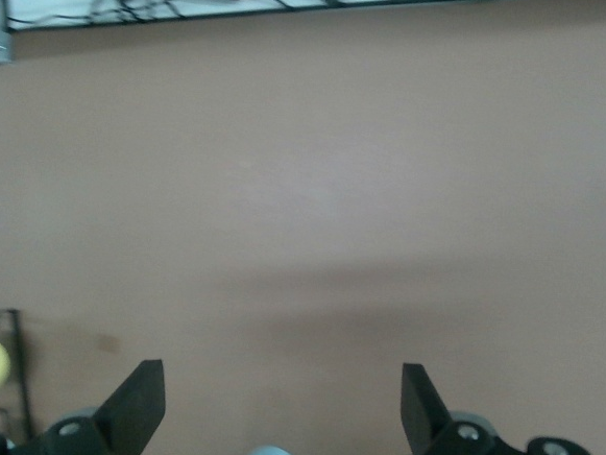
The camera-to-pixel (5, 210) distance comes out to 601 millimetres.
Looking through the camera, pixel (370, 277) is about 565 millimetres away.
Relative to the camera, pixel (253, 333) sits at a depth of 579 millimetres.
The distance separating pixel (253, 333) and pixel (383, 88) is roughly 391 millimetres.
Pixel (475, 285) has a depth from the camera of 554 millimetres.
